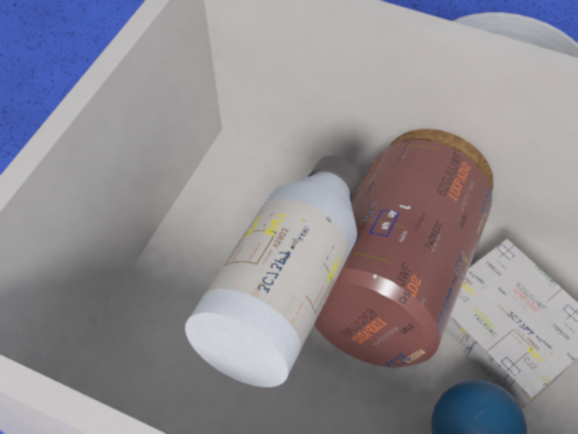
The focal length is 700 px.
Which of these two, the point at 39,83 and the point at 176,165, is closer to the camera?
the point at 176,165

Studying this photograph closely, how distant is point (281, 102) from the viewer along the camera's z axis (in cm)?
53.4

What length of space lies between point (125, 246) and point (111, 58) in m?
0.146

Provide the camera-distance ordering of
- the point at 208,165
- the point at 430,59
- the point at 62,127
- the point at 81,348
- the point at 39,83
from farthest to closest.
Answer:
the point at 39,83 > the point at 208,165 > the point at 81,348 > the point at 430,59 > the point at 62,127

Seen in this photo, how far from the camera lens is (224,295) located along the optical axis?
334mm

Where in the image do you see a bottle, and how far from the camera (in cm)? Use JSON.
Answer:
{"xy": [278, 277], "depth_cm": 34.1}

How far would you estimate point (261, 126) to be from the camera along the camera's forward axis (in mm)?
569

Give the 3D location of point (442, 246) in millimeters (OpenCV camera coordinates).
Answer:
(92, 18, 418)

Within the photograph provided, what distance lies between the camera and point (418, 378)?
477mm

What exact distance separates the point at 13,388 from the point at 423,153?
0.932 feet

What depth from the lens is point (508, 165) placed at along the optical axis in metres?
0.482

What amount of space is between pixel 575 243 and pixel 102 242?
1.115ft

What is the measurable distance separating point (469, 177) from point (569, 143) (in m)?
0.065

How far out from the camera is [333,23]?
44.8 centimetres

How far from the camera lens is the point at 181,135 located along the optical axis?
0.525m

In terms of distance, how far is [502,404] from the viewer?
1.351 ft

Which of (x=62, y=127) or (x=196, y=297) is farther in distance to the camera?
(x=196, y=297)

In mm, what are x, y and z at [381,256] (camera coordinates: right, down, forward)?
(53, 22, 401)
